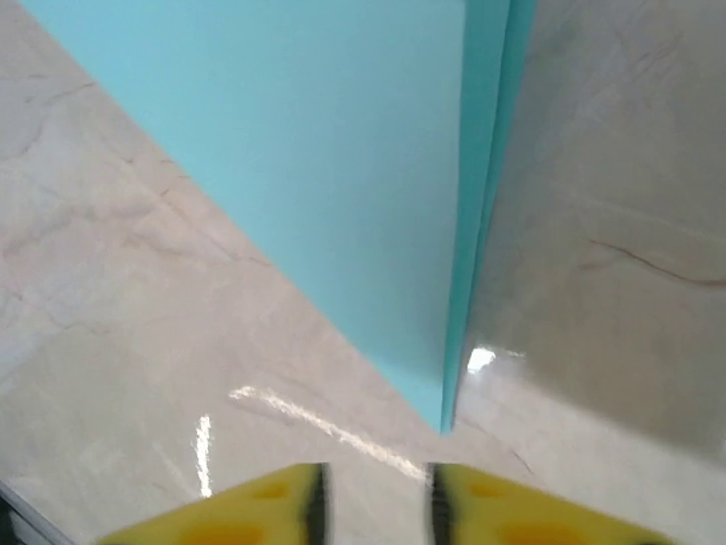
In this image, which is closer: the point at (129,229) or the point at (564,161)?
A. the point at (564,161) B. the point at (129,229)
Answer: A
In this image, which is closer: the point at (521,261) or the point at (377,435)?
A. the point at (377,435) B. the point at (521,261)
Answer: B
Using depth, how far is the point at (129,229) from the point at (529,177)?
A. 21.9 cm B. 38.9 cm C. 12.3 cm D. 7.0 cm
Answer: C
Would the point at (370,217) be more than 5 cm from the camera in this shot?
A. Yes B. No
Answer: A
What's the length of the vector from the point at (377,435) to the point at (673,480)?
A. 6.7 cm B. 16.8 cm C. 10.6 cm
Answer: A
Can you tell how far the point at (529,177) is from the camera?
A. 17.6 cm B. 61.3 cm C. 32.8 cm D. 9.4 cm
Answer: D
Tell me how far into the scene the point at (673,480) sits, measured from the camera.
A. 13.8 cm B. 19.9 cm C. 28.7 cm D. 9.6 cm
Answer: D
